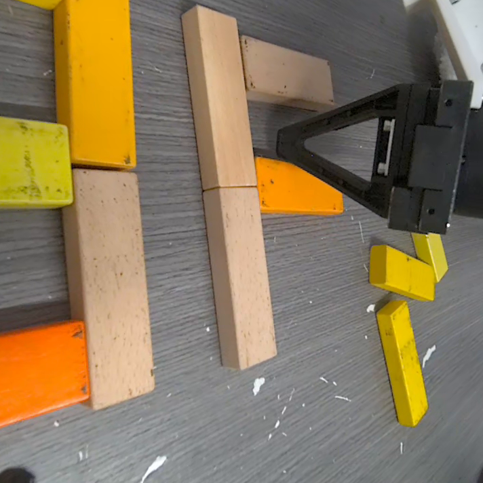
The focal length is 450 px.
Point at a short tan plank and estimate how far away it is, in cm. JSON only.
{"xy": [102, 218], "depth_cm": 18.6}
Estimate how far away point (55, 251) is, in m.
0.19
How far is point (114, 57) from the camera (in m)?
0.20
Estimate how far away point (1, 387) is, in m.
0.15
